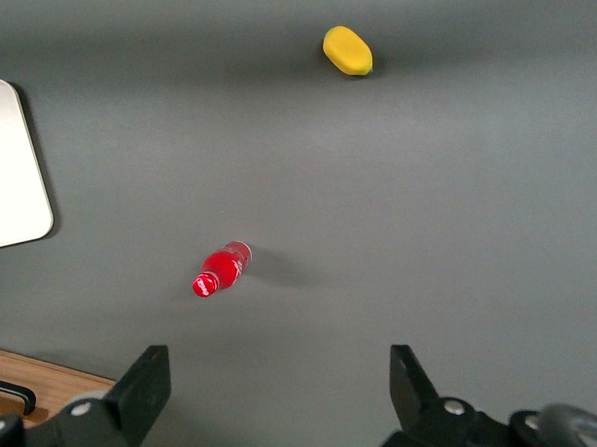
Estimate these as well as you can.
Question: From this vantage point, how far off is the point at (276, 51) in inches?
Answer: 22.3 inches

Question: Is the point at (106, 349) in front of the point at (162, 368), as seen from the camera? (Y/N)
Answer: N

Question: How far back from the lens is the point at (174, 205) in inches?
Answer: 24.3 inches

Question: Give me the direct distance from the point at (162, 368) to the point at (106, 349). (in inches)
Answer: 24.7 inches

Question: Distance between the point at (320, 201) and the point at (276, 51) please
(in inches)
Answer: 9.2 inches

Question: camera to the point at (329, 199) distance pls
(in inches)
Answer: 23.8 inches

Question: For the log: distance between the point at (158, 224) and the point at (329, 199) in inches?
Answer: 10.9 inches

